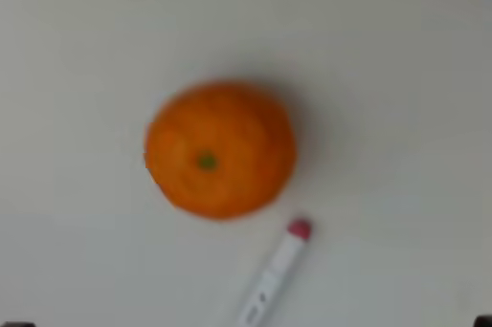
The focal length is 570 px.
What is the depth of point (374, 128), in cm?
30.2
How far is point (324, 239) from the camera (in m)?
0.32
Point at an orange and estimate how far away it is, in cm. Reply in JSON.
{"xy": [221, 155], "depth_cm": 25.5}
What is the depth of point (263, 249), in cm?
32.4
